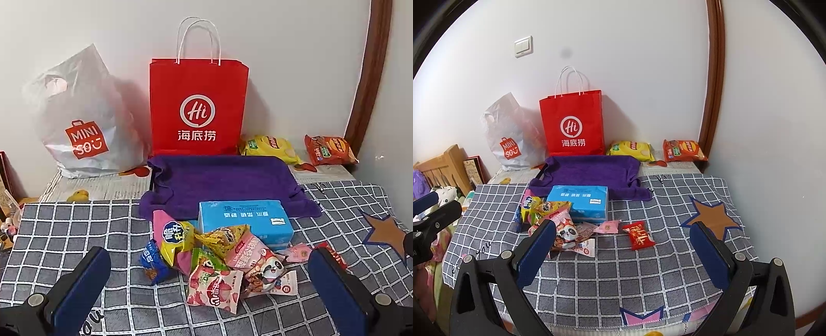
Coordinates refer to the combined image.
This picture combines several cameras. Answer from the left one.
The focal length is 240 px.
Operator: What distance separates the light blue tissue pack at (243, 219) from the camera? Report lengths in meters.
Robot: Maybe 0.390 meters.
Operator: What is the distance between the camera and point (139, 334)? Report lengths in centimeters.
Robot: Estimated at 25.4 centimeters.
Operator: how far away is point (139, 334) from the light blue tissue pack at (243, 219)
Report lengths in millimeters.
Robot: approx 248 millimeters
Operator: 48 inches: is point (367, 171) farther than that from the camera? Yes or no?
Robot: no
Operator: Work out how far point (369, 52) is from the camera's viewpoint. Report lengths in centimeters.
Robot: About 58.6 centimeters from the camera.
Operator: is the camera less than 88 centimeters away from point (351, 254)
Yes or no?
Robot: yes
